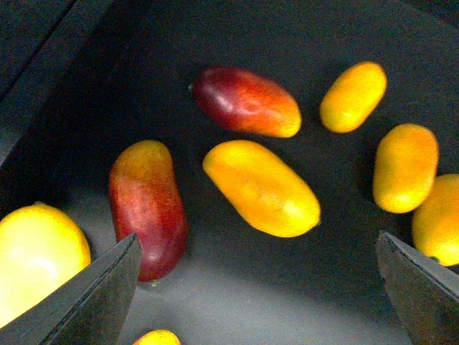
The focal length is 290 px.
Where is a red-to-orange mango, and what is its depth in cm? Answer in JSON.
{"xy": [248, 100], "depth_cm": 27.4}
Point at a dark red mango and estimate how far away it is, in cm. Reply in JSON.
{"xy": [147, 208], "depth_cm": 22.3}
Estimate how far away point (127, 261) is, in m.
0.086
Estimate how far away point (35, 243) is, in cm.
20.0
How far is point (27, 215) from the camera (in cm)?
20.9
